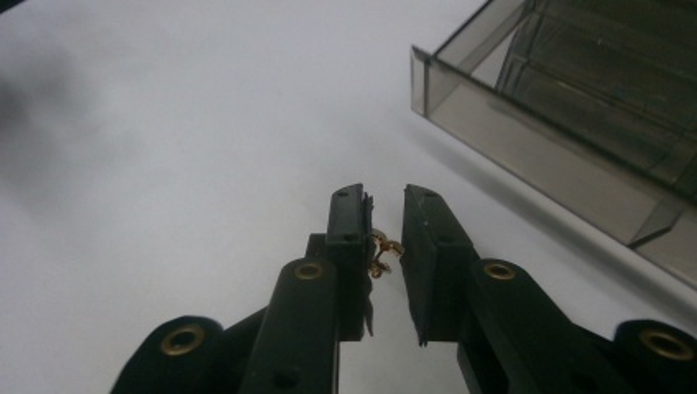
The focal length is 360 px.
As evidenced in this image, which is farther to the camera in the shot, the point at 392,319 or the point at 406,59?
the point at 406,59

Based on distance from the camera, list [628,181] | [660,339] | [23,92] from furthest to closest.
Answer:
[23,92], [628,181], [660,339]

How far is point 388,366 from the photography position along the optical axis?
15.5cm

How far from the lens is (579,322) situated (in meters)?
0.153

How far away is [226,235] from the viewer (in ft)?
0.634

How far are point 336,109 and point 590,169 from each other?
0.522 ft

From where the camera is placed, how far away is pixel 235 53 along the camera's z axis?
0.260 metres

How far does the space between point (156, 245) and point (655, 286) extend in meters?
0.243

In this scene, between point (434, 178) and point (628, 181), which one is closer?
point (628, 181)

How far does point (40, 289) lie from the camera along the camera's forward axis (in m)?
0.190

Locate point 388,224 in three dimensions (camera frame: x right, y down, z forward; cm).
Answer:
(2.1, 1.4, 18.5)

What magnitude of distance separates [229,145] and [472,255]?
0.600 feet

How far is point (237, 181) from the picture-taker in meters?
0.208

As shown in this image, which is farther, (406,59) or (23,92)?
(23,92)

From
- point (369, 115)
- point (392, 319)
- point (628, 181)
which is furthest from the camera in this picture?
point (369, 115)

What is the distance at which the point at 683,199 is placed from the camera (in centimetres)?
7.6

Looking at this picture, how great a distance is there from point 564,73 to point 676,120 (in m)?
0.046

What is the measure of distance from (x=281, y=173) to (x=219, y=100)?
77 millimetres

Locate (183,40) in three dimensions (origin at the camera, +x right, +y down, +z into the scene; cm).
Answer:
(-12.7, -12.1, 27.5)

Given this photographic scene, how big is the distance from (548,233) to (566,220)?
0.039ft

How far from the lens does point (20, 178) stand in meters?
0.229

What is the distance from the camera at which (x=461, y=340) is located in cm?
7.8

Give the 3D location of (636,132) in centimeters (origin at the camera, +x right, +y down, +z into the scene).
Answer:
(12.8, -2.9, 15.6)
